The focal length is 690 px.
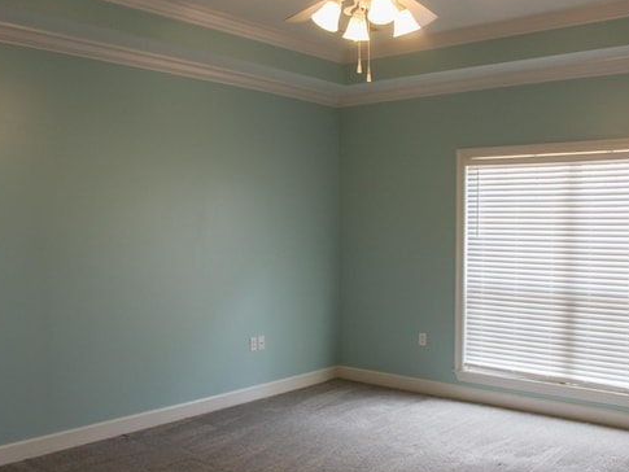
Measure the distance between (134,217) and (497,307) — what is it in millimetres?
2863

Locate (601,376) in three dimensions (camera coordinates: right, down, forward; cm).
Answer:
(206, 101, 494)

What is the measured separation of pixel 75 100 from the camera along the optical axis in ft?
14.4

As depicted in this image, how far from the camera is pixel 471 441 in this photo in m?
4.55

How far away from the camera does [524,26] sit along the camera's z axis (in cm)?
472

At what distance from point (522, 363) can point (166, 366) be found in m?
2.70

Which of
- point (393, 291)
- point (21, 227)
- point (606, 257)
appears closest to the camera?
point (21, 227)

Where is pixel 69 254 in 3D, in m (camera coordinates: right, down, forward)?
(-1.54, 0.12, 4.35)

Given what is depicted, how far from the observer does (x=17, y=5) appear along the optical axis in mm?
3700

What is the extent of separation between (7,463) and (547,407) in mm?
3739

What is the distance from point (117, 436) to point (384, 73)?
11.0 ft

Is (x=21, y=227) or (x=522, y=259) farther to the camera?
(x=522, y=259)

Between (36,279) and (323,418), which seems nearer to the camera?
(36,279)

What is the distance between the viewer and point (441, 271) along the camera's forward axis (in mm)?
5693

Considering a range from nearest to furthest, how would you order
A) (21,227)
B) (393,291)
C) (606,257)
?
(21,227), (606,257), (393,291)

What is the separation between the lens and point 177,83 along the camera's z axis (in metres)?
4.96

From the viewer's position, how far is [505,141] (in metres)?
5.34

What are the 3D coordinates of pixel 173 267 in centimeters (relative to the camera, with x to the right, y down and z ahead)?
(-102, 23, 496)

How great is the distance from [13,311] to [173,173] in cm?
147

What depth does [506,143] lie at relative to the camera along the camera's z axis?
17.5ft

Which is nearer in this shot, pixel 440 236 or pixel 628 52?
pixel 628 52

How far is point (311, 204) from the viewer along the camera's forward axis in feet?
20.0

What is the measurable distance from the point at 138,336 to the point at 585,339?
320cm
